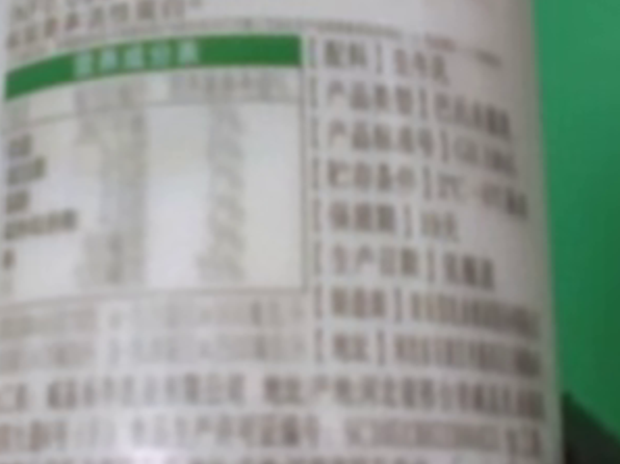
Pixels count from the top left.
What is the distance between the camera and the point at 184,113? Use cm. 9.8 centimeters from the camera.
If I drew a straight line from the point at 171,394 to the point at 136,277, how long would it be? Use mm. Somewhere around 10 millimeters.
